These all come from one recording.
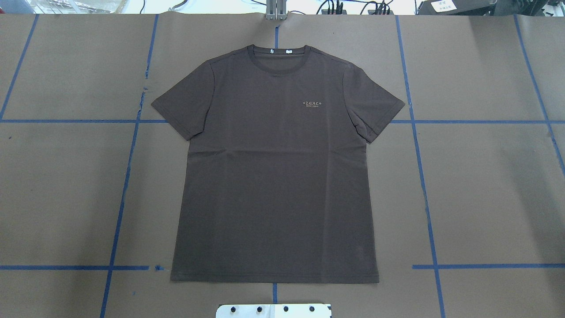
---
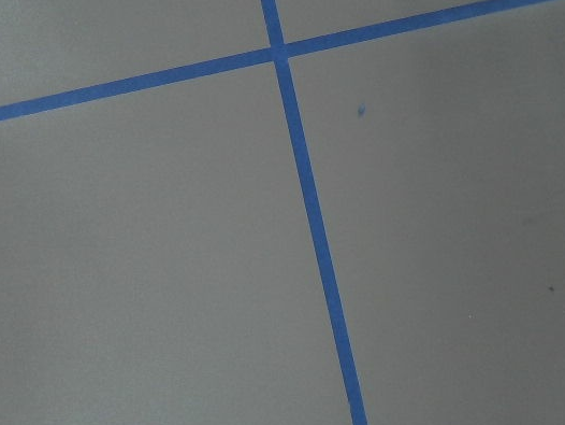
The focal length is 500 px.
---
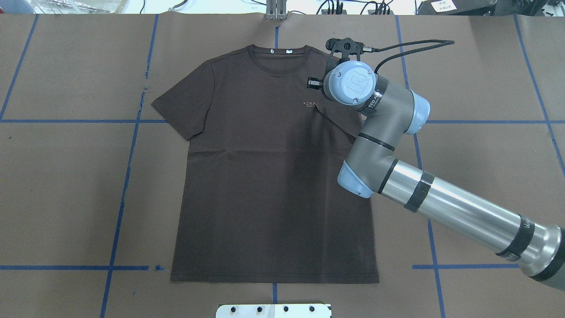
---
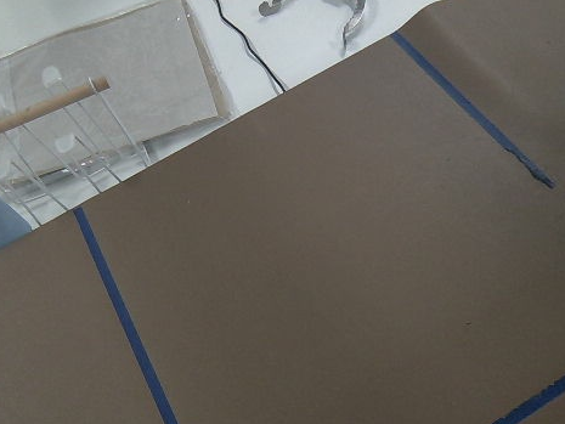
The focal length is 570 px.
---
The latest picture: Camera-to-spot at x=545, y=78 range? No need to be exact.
~59 cm
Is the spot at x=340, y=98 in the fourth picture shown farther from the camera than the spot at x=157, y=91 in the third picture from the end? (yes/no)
Yes
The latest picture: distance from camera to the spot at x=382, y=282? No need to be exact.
~50 cm
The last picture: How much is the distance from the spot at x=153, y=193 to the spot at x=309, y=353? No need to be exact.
~24 cm
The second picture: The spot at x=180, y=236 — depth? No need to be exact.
~36 cm
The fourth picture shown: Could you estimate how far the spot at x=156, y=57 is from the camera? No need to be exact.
~84 cm
